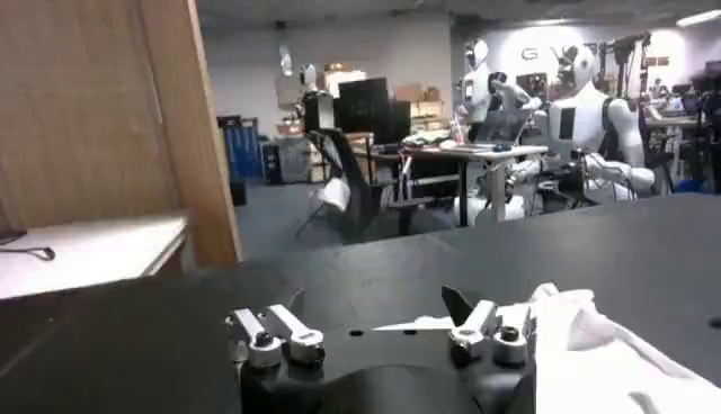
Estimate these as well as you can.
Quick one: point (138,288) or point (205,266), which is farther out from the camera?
Point (205,266).
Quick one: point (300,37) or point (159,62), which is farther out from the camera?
Point (300,37).
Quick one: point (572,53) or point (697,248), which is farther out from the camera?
Point (572,53).
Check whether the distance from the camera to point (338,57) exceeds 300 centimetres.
Yep.
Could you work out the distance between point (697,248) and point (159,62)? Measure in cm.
About 140 centimetres.
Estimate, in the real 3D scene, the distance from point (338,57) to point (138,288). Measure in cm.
About 625 centimetres.
